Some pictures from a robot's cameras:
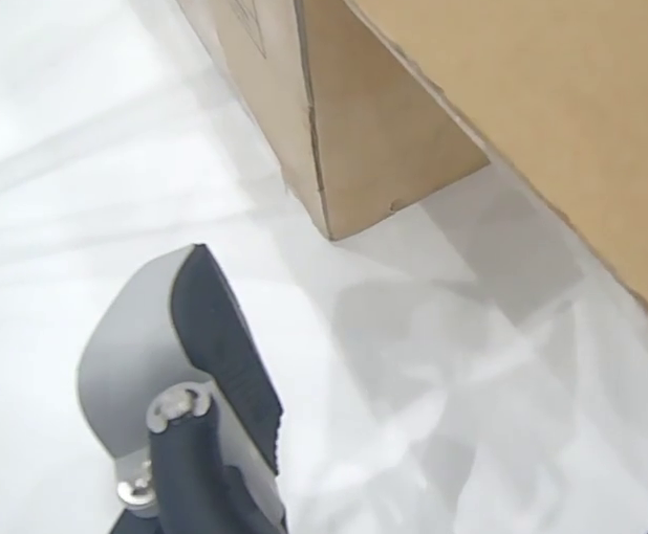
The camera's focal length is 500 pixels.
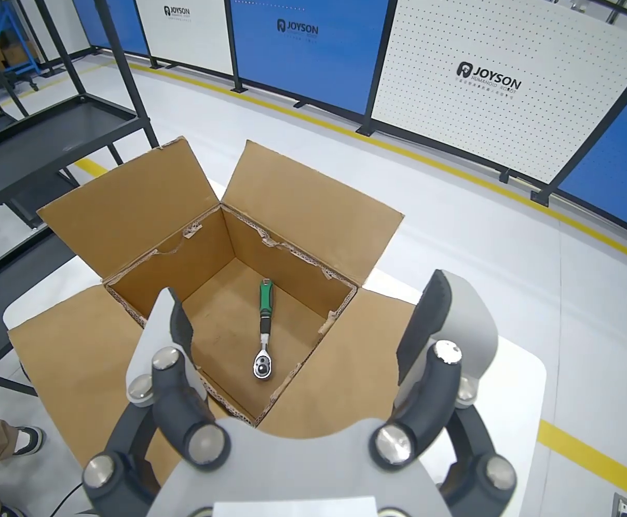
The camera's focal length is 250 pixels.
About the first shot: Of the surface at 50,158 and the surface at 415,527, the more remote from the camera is the surface at 50,158.
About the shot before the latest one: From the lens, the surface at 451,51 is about 3.9 inches away.
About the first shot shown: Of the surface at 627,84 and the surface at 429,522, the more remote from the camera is the surface at 429,522.
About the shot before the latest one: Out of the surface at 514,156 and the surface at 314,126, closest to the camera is the surface at 514,156.
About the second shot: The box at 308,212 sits 15.3 inches from the camera.
